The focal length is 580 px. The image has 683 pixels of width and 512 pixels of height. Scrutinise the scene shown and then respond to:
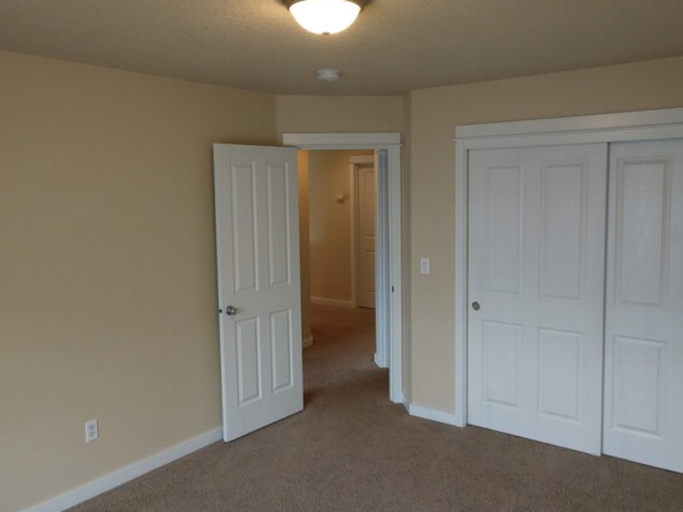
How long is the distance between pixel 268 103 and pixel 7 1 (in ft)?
7.44

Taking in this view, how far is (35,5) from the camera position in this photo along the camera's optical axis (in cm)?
211

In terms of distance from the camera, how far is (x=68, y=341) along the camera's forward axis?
10.2ft

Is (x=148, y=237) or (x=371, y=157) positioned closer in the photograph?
(x=148, y=237)

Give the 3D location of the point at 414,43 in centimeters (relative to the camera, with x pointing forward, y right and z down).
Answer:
(273, 35, -102)

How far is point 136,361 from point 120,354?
0.12 m

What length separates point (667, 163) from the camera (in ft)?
10.7

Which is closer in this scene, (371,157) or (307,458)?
(307,458)

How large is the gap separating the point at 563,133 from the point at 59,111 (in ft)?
9.46

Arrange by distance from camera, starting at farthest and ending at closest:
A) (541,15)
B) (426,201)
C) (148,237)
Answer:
(426,201)
(148,237)
(541,15)

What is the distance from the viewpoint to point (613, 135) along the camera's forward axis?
3356 mm

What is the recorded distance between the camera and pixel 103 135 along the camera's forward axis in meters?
3.22

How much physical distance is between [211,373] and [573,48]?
296cm

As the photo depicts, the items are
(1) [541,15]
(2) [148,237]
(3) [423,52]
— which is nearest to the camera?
(1) [541,15]

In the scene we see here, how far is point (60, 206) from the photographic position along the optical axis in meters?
3.03

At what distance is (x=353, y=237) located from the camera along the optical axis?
8.08 meters

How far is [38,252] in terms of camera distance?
2948 mm

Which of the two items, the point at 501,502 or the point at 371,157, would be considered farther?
the point at 371,157

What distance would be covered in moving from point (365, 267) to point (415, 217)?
160 inches

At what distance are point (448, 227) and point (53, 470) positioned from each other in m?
2.79

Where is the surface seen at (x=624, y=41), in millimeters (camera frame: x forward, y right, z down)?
(2737, 1367, -1038)

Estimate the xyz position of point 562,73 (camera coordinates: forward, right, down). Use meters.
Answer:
(3.48, 1.35, -1.12)

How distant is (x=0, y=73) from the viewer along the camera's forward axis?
2760 millimetres
